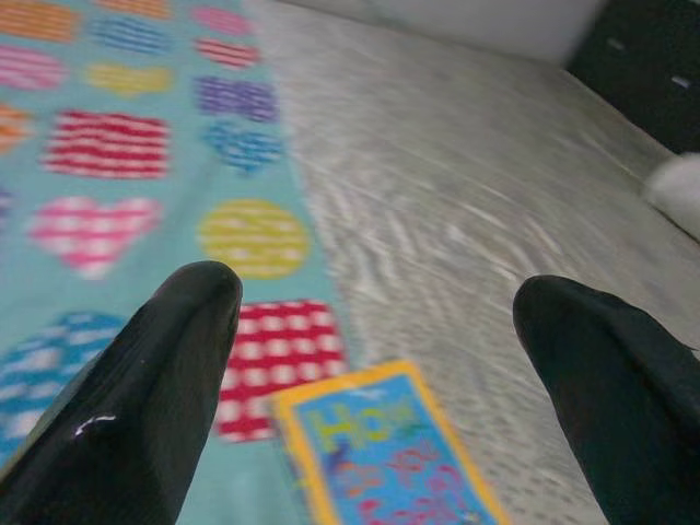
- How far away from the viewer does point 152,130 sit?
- About 61 centimeters.
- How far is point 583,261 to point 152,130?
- About 70 centimeters.
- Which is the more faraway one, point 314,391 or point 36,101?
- Point 36,101.
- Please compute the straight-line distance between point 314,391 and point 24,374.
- About 23 centimeters.
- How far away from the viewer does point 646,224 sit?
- About 92 centimeters.
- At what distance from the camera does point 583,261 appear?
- About 74 centimeters.
